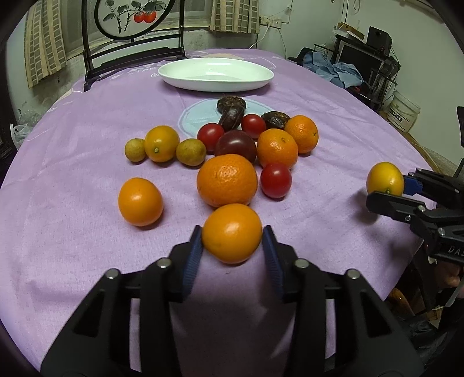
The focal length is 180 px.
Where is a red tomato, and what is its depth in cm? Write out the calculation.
Location: (276, 177)
Edges: (275, 162), (275, 198)
Span in pixels = 198 - 162 = 36 px
Actual span ≈ 3.0 cm
Depth = focal length * actual span / span in pixels = 180 * 3.0 / 36 = 15.0 cm
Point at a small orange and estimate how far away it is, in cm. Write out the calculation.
Location: (228, 178)
Edges: (196, 183), (257, 177)
Span in pixels = sqrt((257 - 196)^2 + (183 - 177)^2) = 61 px
Actual span ≈ 4.3 cm
Depth = focal length * actual span / span in pixels = 180 * 4.3 / 61 = 12.7 cm
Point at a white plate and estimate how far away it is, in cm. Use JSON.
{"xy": [195, 74], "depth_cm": 37.4}
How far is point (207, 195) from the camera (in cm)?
12.1
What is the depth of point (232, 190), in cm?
11.8
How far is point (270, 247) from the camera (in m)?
0.094
